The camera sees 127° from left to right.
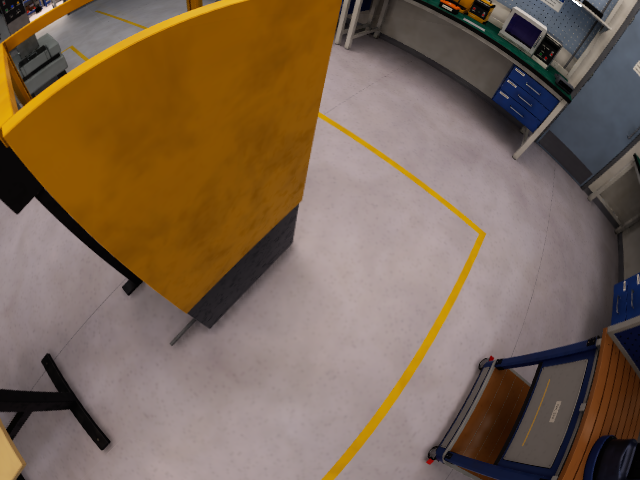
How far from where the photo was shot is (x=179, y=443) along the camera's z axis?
0.997m

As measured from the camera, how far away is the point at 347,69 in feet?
7.808

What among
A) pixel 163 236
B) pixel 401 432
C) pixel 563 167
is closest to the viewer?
pixel 163 236

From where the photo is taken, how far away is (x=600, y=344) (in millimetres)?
632

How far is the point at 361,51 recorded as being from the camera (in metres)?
2.610

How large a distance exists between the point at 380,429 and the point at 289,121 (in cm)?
135.4

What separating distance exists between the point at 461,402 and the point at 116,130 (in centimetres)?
174.6

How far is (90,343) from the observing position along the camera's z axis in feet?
3.616

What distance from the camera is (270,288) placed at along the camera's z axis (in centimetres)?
140.5

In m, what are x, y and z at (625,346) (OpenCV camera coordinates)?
(1.125, 0.392, 0.582)

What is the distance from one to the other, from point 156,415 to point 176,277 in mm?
893

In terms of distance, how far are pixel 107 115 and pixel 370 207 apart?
1547 mm

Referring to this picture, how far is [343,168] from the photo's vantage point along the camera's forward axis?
1.810m

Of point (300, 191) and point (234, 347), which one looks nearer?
point (300, 191)

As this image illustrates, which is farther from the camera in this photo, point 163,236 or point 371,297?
point 371,297

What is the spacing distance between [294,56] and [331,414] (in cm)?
136.3

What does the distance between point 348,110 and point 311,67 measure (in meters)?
1.658

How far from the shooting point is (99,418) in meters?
0.947

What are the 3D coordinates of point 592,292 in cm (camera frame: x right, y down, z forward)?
(243.8, 47.0, 174.6)

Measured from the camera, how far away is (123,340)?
1154 millimetres

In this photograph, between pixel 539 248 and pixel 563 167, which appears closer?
pixel 539 248

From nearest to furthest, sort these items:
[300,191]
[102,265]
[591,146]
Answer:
[300,191], [102,265], [591,146]

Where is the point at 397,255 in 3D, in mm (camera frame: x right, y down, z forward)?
(437, 87, 1594)
